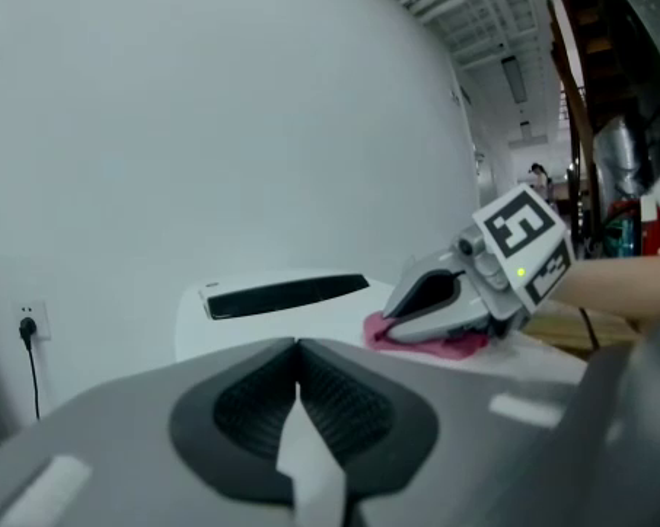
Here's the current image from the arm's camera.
does the camera sit more than 0.2 metres from the spot at (223,70)
(Y/N)
Y
how far is it the spot at (168,318) to the spot at (283,280)
Report lengths in m.
~0.294 metres
How far away does the spot at (168,318) sit from the point where this was shot, in m?
~0.404 metres
Tell me which of the spot at (283,280) and the spot at (376,32) is more distant from the lens.
the spot at (376,32)
Give me the depth of the spot at (179,42). Report lengths in m.
~0.306 metres
Estimate the camera's range to the spot at (144,139). Report lengths in m.
~0.319 metres
At what distance from the camera does the spot at (172,171) appear, in m?
~0.372 metres
